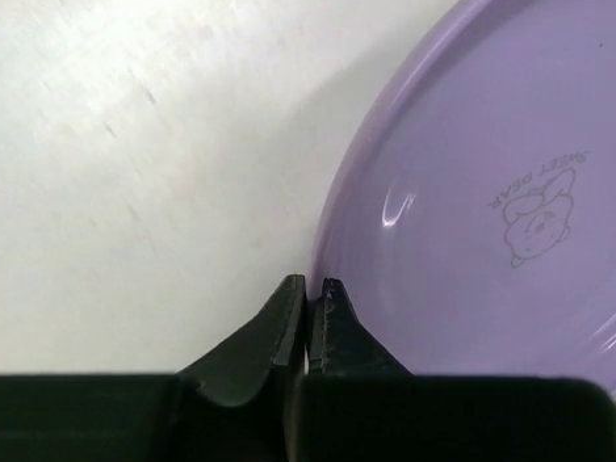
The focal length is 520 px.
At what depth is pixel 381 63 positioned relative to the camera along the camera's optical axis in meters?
0.24

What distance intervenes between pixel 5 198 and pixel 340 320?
7.64 inches

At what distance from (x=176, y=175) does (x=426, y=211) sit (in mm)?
130

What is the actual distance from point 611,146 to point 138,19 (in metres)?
0.20

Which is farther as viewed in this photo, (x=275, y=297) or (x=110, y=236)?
(x=110, y=236)

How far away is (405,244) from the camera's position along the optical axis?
0.16m

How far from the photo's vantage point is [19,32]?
22.3 centimetres

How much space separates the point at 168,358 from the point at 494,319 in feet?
0.51

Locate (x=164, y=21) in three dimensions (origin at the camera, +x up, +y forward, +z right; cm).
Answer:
(9.2, 22.9, -6.3)

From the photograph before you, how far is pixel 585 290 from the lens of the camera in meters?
0.20

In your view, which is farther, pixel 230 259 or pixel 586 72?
pixel 230 259

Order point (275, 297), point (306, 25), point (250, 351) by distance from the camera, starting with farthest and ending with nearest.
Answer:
point (306, 25) → point (275, 297) → point (250, 351)

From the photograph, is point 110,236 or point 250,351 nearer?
point 250,351

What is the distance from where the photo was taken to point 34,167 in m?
0.23

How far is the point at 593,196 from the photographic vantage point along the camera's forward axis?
17.6 centimetres

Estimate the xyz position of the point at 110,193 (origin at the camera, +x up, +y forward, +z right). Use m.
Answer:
(0.017, 0.240, -0.090)

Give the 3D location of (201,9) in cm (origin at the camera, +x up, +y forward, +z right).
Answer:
(9.8, 23.0, -4.7)

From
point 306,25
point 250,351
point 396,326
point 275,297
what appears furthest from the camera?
point 306,25

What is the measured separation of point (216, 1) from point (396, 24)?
0.08 meters

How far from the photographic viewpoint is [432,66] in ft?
0.41

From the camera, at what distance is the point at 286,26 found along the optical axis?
9.28 inches

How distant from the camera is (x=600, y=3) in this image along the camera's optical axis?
0.13 meters

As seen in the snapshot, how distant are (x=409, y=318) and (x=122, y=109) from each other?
0.16 m
